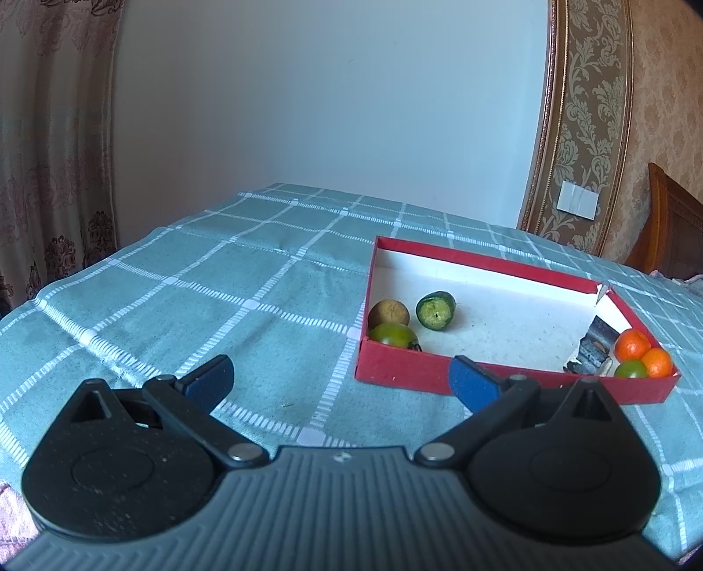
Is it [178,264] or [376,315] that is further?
[178,264]

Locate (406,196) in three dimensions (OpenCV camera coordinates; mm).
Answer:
(177, -224, 863)

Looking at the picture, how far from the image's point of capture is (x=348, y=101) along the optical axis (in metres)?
0.757

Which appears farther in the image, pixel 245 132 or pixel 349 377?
pixel 245 132

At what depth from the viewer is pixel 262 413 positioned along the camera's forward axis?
6.65 inches

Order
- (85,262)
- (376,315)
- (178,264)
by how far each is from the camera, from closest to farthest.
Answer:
(376,315) → (178,264) → (85,262)

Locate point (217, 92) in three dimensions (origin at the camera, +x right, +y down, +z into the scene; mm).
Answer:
(-332, -497, 730)

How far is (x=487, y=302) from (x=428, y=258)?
0.080 meters

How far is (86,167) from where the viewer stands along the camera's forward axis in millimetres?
704

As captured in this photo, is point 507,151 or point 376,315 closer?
point 376,315

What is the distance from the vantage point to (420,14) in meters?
0.642

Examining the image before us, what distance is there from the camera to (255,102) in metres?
0.751

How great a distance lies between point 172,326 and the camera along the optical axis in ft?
0.724

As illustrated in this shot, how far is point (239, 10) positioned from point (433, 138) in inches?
25.44

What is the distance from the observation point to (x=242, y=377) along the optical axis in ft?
0.629

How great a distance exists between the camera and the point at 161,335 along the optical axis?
20.9cm

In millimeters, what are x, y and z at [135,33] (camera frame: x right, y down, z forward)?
(-599, -714, 602)

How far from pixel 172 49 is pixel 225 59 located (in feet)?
0.575

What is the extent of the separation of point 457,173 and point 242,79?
633 millimetres

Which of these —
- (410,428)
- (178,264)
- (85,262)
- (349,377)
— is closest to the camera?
(410,428)

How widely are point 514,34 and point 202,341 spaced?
102.5 cm

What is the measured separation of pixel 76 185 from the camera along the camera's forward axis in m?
0.657

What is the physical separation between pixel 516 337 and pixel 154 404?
11.09 inches
